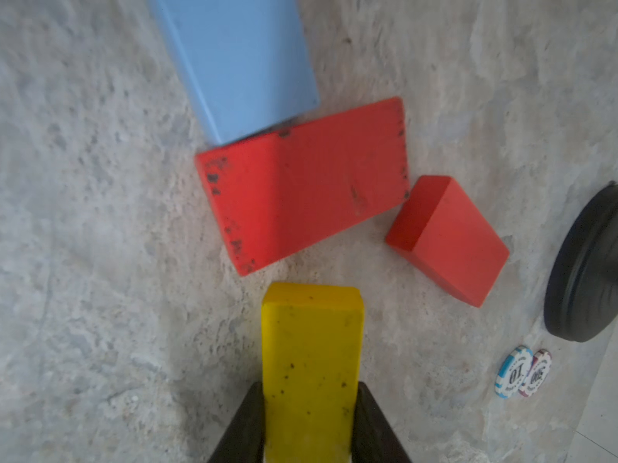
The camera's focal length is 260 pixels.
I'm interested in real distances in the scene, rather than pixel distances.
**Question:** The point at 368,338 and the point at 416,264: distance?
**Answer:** 3.7 centimetres.

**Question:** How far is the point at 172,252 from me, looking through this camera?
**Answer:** 7.4 centimetres.

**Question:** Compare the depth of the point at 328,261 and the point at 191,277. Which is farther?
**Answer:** The point at 328,261.

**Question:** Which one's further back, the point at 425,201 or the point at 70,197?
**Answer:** The point at 425,201.

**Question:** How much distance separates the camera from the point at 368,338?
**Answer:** 11.5 centimetres.

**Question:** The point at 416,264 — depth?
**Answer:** 11.0 centimetres.

